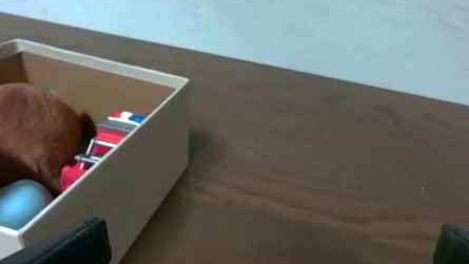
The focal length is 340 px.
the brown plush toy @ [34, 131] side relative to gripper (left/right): left
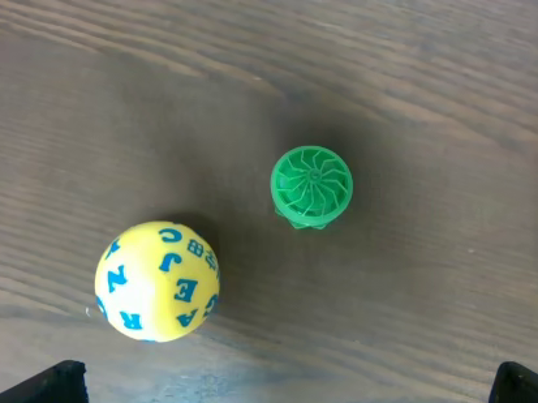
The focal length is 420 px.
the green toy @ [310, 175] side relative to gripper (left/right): right
